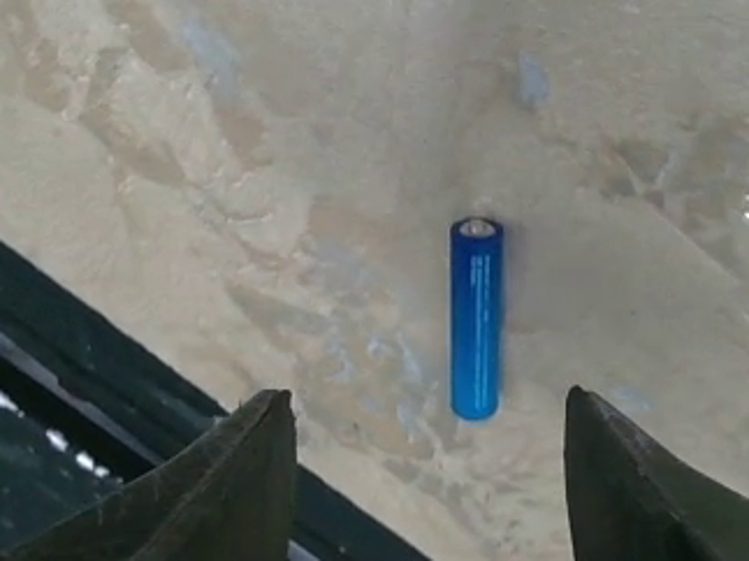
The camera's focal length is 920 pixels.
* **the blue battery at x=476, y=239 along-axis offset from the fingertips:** 3.9 centimetres.
